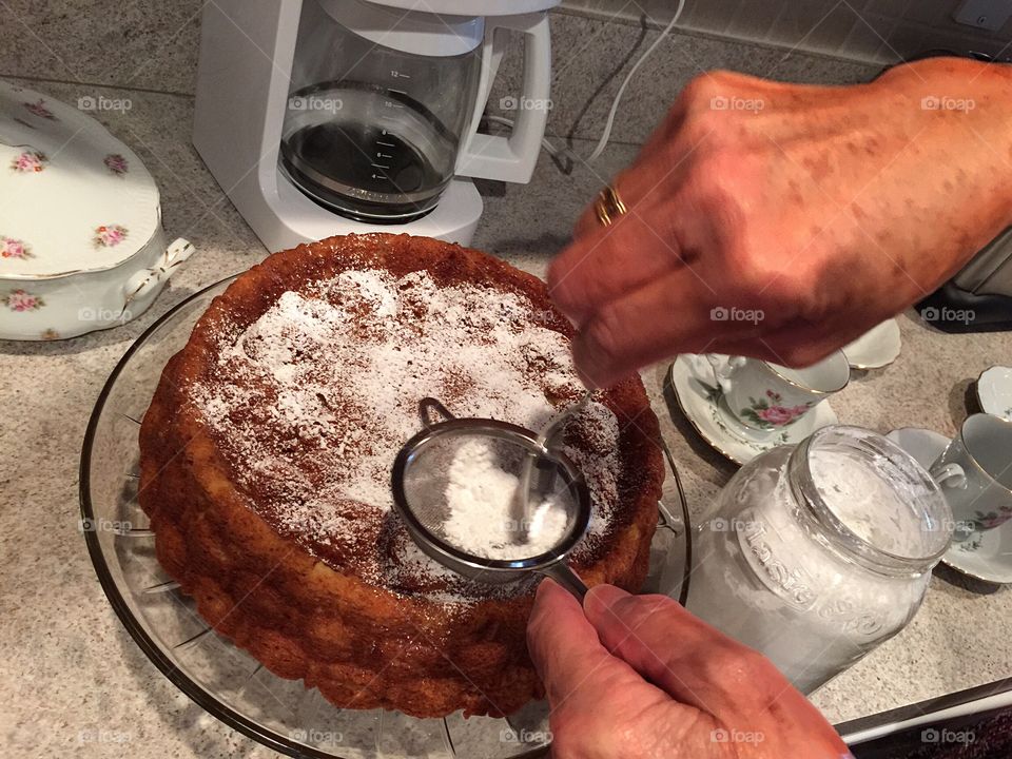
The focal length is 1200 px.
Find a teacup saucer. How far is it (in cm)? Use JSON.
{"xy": [724, 423], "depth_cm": 75.7}
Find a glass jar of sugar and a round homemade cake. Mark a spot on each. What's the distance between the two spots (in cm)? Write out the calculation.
Glass jar of sugar: pixel (819, 550), depth ≈ 58.0 cm
Round homemade cake: pixel (329, 458), depth ≈ 57.8 cm
Offset across the image ≈ 24.2 cm
Depth offset = 58.0 - 57.8 = 0.2 cm
Straight-line distance = √(offset across the image² + depth offset²) = √(24.2² + 0.2²) = 24.2 cm
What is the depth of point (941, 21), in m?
0.903
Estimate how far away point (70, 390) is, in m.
0.657
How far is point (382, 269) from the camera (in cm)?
65.7
